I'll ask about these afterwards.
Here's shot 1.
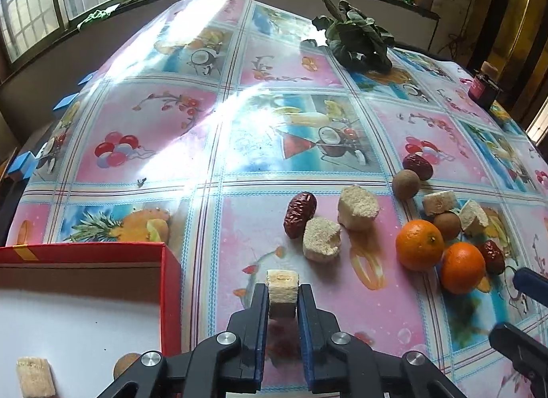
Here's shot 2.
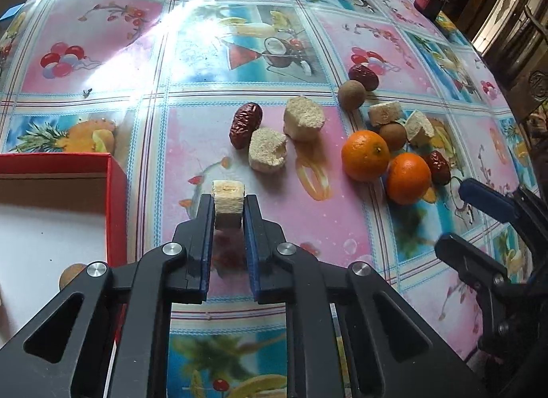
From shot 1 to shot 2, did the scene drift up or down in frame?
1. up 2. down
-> 1. up
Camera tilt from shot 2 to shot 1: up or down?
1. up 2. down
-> 1. up
